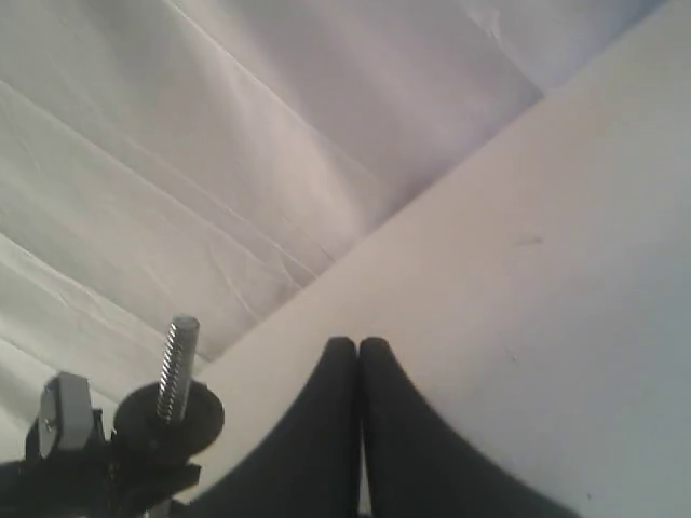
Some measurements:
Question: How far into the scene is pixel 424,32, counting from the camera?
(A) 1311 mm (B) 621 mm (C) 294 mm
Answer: (B)

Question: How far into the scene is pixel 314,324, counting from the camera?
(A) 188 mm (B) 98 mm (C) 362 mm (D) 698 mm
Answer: (D)

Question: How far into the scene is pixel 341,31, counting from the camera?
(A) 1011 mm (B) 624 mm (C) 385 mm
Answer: (B)

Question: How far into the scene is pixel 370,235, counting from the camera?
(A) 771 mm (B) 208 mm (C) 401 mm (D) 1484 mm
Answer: (A)

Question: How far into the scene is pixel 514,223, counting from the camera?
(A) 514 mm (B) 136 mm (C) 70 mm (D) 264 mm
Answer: (A)

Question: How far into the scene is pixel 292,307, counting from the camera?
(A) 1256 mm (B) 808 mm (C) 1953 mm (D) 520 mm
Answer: (B)

